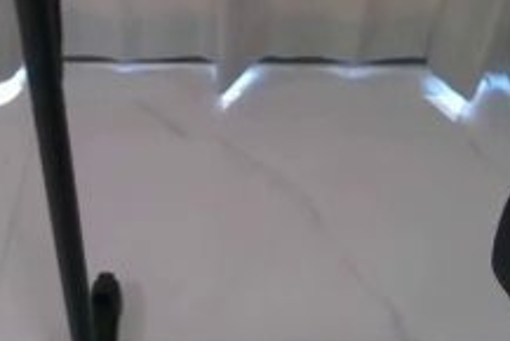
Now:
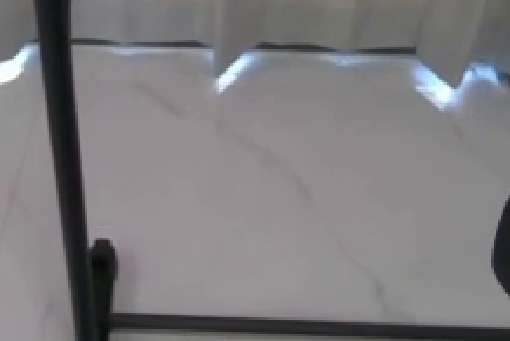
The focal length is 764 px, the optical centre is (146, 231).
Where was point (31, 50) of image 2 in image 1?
[28, 69]
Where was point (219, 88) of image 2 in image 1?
[224, 105]
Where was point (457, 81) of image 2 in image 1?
[470, 91]
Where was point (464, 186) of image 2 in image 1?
[481, 205]
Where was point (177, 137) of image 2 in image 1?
[181, 159]
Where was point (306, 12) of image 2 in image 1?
[312, 24]
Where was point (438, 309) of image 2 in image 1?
[458, 340]
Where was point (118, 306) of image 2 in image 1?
out of view
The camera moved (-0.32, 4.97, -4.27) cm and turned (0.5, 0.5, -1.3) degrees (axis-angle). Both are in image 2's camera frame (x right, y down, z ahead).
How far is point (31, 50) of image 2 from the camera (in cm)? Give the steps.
In image 1: (28, 69)
Lens distortion: small
With the camera's turn undone = (28, 69) rotated by (-0.5, -0.5, 1.3) degrees = (25, 73)
Shift in y = 73 - 50 = 23 px
Pixels from centre = 73 - 231 = -158 px
Depth = (focal length × move down - pixels from centre × move ahead) / shift = (764 × 4.97 - (-158) × (-4.27)) / 23 = (3797.08 - 674.66) / 23 = 3122.42 / 23 = 135.8 cm
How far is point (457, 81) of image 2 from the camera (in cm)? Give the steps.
In image 1: (470, 91)
Lens distortion: small
With the camera's turn undone = (470, 91) rotated by (-0.5, -0.5, 1.3) degrees = (465, 106)
Shift in y = 106 - 81 = 25 px
Pixels from centre = 106 - 231 = -125 px
Depth = (focal length × move down - pixels from centre × move ahead) / shift = (764 × 4.97 - (-125) × (-4.27)) / 25 = (3797.08 - 533.75) / 25 = 3263.33 / 25 = 130.5 cm
